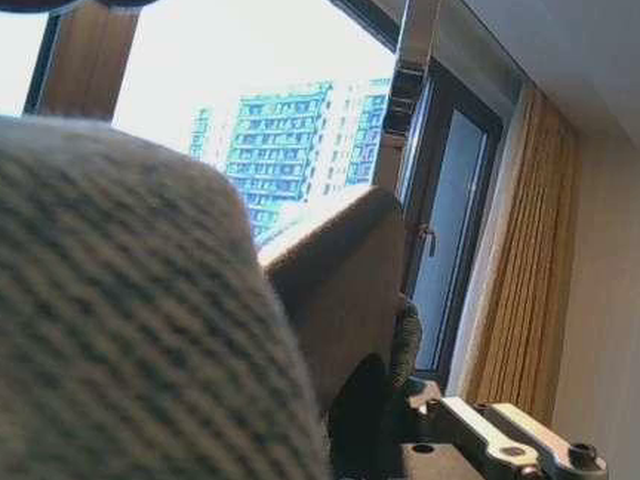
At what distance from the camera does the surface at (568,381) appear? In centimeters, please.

246.1 centimeters

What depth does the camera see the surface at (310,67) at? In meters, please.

1.805 meters

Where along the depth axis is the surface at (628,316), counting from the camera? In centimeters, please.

237.1 centimeters

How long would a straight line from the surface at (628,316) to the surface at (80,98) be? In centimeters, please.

220.1 centimeters

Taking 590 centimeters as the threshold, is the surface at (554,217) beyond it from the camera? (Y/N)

N

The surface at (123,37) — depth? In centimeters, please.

129.5 centimeters

